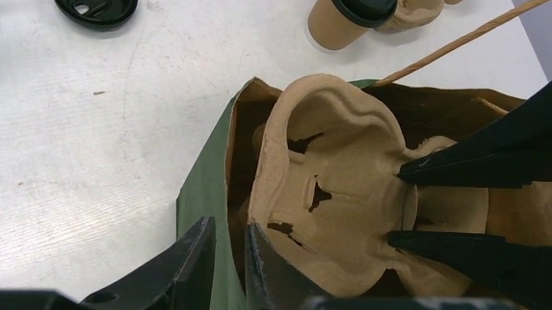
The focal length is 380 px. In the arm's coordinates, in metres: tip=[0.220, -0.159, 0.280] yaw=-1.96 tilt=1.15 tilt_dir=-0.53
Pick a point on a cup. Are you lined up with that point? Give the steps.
Cup: at (357, 1)
Spot straight below the gripper: (160, 259)
Error right in the image ≈ 0.182 m
Error up in the image ≈ 0.276 m
Image right, in the arm's axes = (cos(yaw), sin(yaw)) = (cos(-1.96), sin(-1.96)) = (-0.379, -0.925)
Image up, in the arm's axes = (-sin(yaw), cos(yaw)) = (0.925, -0.379)
Move = error right × image right + error up × image up = 0.182 × (-0.379, -0.925) + 0.276 × (0.925, -0.379) = (0.186, -0.273) m
Goal = tip + move = (0.220, -0.159) + (0.186, -0.273) = (0.406, -0.432) m
Length of the move = √(0.186² + (-0.273)²) = 0.330 m
Lined up (within 0.02 m)? 0.330 ≥ 0.02, so no
